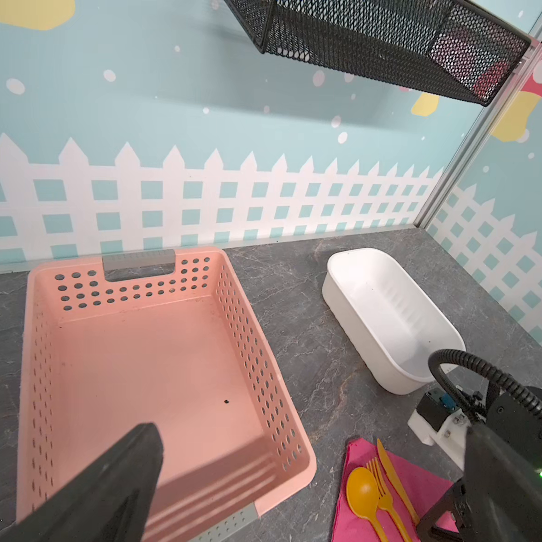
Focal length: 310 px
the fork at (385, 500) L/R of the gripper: Right.
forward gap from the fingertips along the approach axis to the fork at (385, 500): 14 centimeters.
